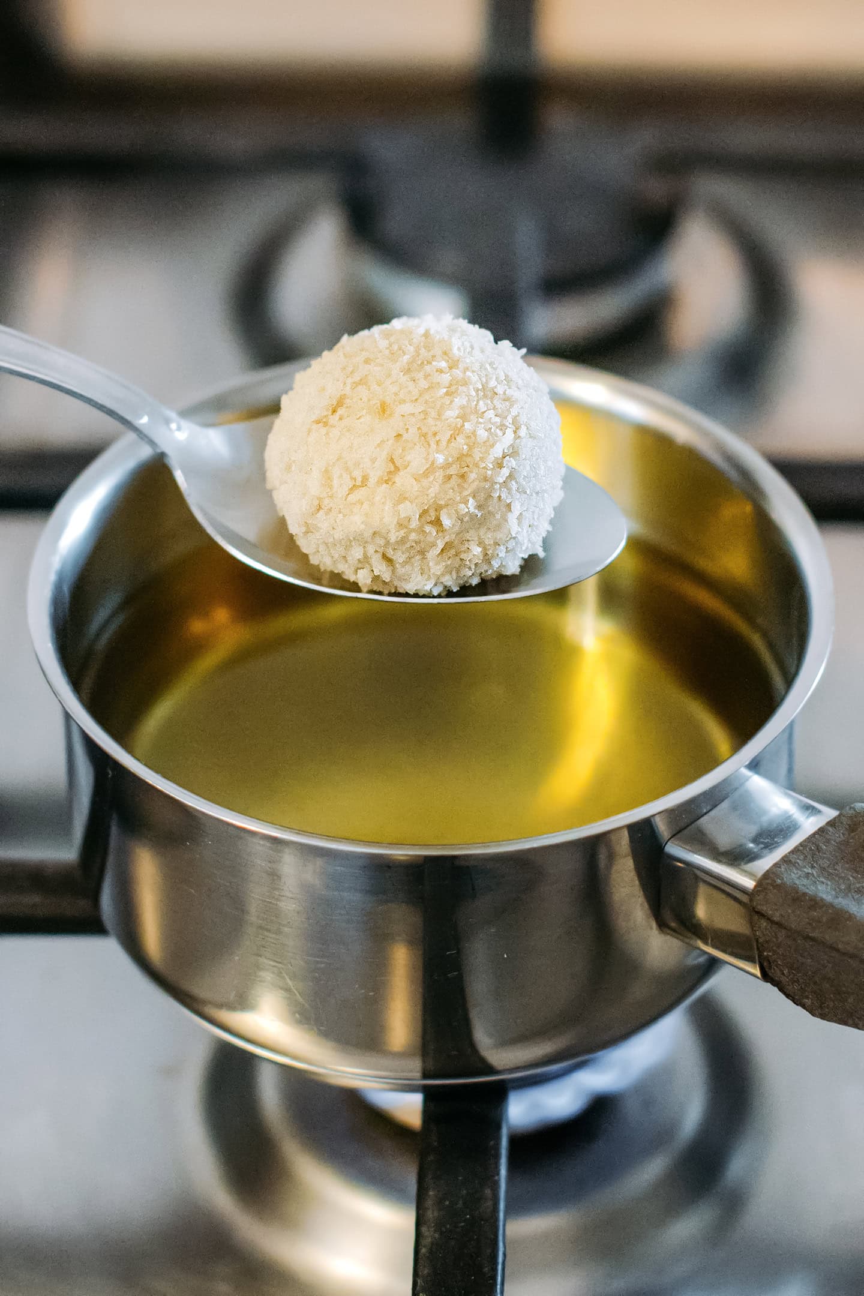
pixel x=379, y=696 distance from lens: 43.4 cm
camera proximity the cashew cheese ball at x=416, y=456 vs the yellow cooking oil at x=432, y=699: the cashew cheese ball
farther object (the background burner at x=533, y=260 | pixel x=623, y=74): pixel x=623, y=74
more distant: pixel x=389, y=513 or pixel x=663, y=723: pixel x=663, y=723
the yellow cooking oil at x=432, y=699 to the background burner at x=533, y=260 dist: 12.5 cm
